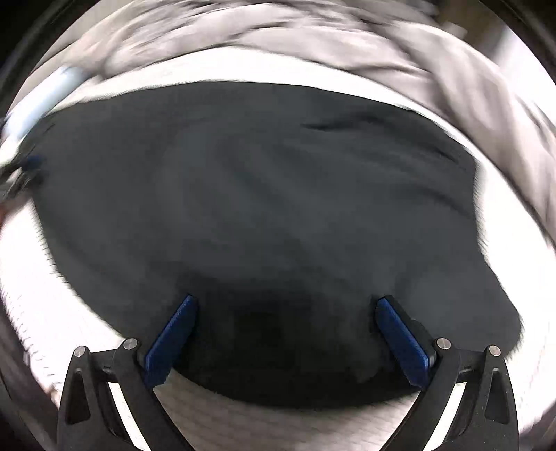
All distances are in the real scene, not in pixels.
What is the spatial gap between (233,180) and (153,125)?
130mm

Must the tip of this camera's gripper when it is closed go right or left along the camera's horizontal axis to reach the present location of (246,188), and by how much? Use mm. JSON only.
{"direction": "left", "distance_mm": 27}

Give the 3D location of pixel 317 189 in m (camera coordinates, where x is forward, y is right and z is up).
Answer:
(0.138, 0.020, 0.033)

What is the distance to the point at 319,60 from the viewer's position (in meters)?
0.33

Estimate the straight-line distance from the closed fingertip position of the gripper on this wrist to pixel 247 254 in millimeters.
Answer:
38

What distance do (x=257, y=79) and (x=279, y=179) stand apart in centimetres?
23.2

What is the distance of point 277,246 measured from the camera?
4.81 inches

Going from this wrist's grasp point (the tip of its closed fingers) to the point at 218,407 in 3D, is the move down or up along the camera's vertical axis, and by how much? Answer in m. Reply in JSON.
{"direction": "down", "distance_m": 0.056}

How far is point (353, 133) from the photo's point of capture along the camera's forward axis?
6.38 inches

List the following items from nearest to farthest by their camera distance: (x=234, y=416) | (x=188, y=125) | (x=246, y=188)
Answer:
(x=234, y=416), (x=246, y=188), (x=188, y=125)

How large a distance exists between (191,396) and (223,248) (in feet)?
0.30

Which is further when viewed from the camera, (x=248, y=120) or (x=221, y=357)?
(x=248, y=120)

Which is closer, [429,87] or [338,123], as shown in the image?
[338,123]

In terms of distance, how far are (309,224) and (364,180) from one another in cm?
5.5

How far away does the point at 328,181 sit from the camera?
0.463 ft

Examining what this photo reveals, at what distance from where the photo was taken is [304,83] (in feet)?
0.85

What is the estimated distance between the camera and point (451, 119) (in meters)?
0.28

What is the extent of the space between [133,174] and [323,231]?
0.15 meters

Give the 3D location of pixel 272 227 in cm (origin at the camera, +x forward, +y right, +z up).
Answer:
(12.6, -0.8, 0.7)

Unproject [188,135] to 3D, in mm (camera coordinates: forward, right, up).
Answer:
(157, -85, 90)

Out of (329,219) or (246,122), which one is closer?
(329,219)

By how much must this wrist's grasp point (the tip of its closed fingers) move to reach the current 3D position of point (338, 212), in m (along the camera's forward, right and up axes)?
(0.003, 0.032, 0.053)

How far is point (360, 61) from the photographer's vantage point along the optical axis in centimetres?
30.3

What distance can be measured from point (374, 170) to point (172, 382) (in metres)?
0.20

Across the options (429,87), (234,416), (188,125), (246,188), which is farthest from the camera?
(429,87)

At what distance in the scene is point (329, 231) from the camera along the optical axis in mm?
127

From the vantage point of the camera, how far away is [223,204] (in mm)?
130
